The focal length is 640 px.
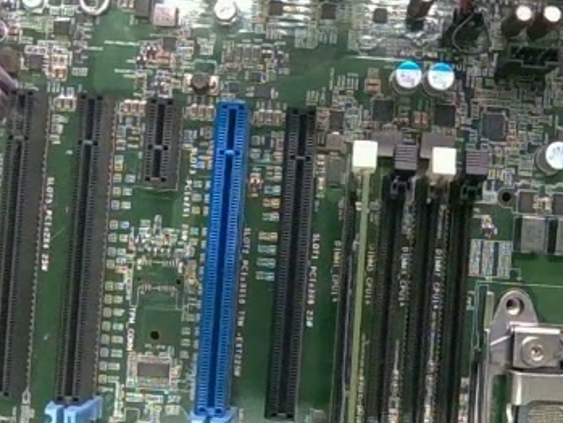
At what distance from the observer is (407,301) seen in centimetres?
18.7

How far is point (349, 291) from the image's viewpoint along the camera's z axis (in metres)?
0.19

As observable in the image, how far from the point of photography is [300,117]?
0.19 m

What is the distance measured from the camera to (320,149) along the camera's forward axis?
0.629 ft

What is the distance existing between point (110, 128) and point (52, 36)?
0.03 m

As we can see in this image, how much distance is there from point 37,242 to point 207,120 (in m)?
0.06

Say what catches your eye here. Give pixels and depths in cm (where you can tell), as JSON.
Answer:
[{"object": "motherboard", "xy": [144, 325], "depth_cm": 19.1}, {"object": "ram", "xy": [355, 325]}, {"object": "white latch", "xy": [362, 155], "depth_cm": 17.3}]

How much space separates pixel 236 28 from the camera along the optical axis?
0.20 meters

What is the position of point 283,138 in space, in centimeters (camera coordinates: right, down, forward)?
(0.1, -2.2, 19.3)

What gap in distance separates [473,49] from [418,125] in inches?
1.13

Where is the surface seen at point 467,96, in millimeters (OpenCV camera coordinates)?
(56, -35, 191)

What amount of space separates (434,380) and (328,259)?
4.8 cm

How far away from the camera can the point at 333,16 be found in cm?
19.4

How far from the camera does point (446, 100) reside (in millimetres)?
191

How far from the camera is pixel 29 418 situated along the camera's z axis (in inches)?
7.54
